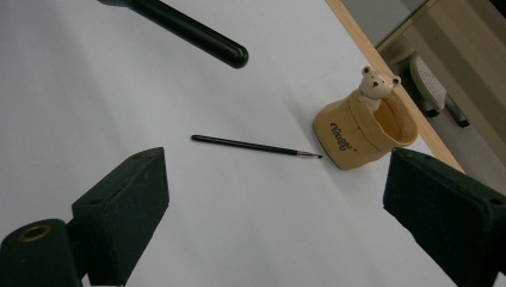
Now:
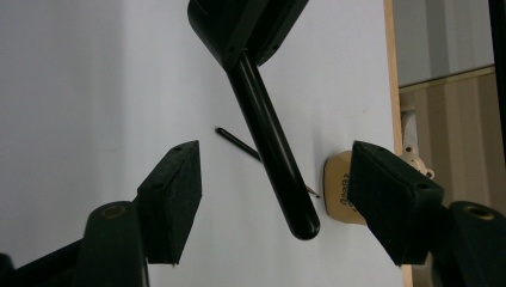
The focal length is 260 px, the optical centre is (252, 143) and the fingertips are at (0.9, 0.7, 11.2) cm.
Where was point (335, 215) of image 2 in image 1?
[344, 164]
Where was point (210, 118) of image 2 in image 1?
[181, 128]
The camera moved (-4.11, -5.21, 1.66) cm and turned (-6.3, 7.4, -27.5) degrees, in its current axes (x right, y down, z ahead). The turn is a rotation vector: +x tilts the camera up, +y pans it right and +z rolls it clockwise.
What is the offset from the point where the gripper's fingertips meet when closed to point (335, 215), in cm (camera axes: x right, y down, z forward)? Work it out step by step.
In image 1: (344, 164)
Lens distortion: small
With the camera's turn undone = (344, 164) rotated by (6.3, -7.4, 27.5) degrees = (296, 167)
Shift in y = 167 - 215 = -48 px
Pixels from centre = 167 - 143 = 24 px
Depth = (focal length * move down - pixels from centre * move ahead) / shift = (260 * (-5.21) - 24 * 1.66) / (-48) = (-1354.6 - 39.84) / (-48) = -1394.44 / (-48) = 29.1 cm
Right of the camera ≈ 9.4 cm
Down from the camera ≈ 8.1 cm
From the fingertips = (right, down, depth) - fingertips = (9.4, 8.1, 29.1) - (0.9, 0.7, 11.2) = (8.5, 7.4, 17.9) cm
Would closing now pinch that exact spot? no
